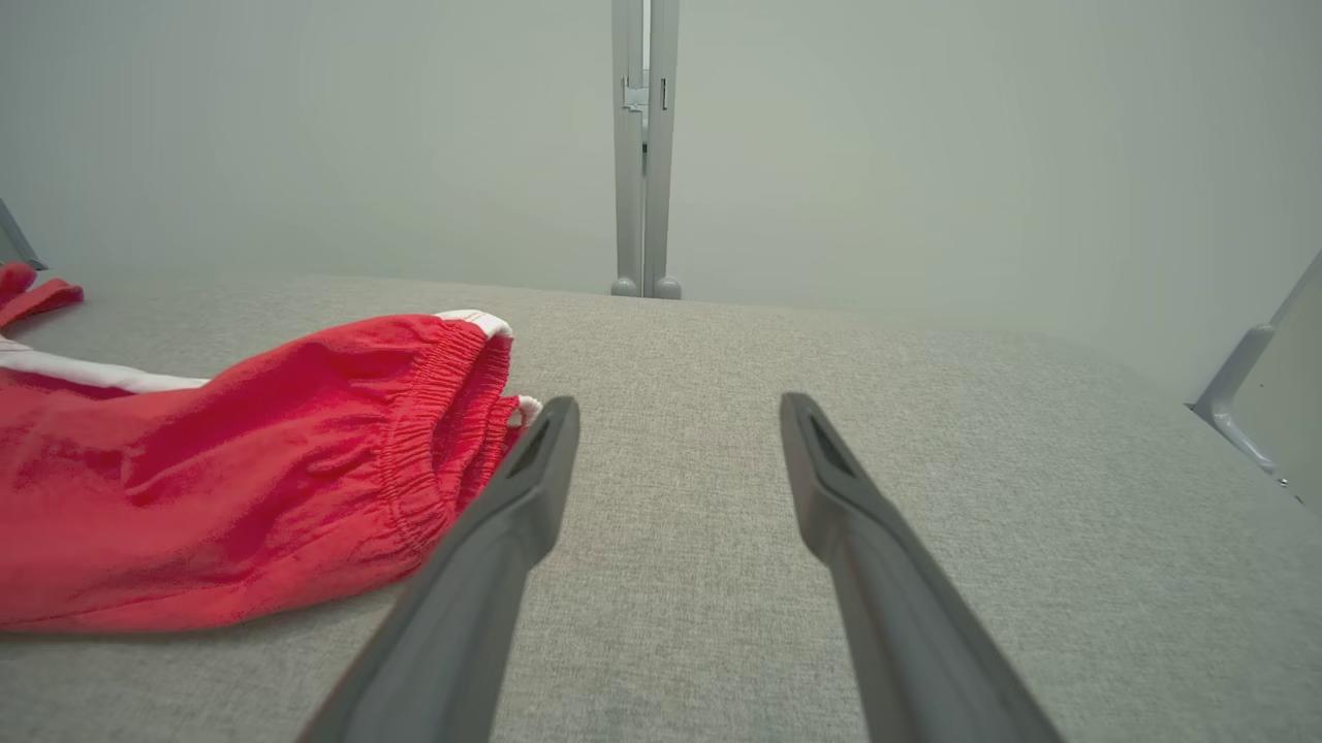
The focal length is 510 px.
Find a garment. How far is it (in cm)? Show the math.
Location: (227, 498)
Endpoints: (260, 355), (275, 611)
Size in the image = √((275 - 260)² + (611 - 355)²) = 256 px
Real size ≈ 8.8 cm
Distance from the camera = focal length × real size / size in the image = 510 × 8.8 / 256 = 17.5 cm
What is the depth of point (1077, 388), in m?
0.329
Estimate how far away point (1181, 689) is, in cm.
17.0
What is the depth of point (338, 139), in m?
0.643
